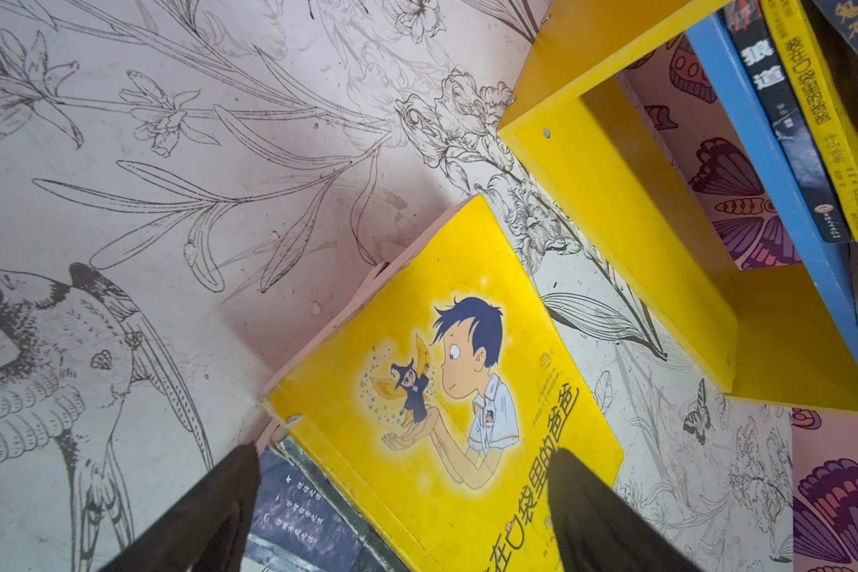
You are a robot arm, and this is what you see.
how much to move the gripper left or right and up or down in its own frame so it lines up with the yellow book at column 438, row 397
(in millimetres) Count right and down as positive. (20, 42)
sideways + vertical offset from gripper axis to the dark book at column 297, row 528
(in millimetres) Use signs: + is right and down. (-49, 87)
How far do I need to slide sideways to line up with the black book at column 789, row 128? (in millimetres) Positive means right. 247
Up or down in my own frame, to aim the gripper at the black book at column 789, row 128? up
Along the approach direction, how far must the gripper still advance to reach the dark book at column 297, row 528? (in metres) 0.033
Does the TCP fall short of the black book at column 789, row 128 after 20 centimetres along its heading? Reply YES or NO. NO
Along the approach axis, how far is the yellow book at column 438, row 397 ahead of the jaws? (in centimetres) 6.6
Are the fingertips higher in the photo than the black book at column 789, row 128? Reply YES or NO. NO
